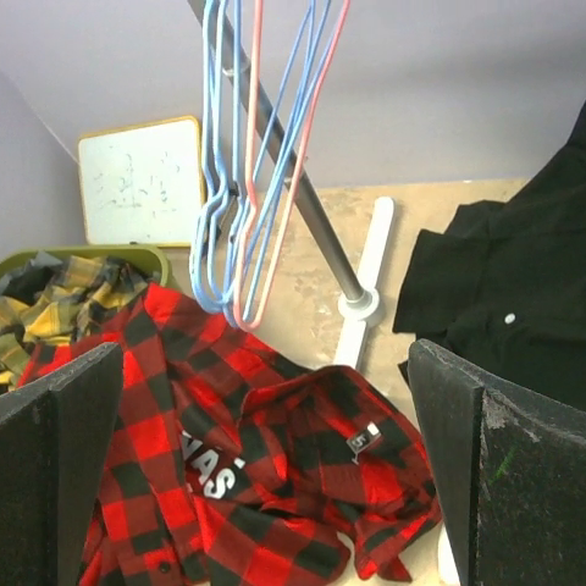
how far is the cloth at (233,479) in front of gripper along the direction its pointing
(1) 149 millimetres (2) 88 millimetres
2
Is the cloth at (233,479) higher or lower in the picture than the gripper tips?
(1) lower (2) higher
1
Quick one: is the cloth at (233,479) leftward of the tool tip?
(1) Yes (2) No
1
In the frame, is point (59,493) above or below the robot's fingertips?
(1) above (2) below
2
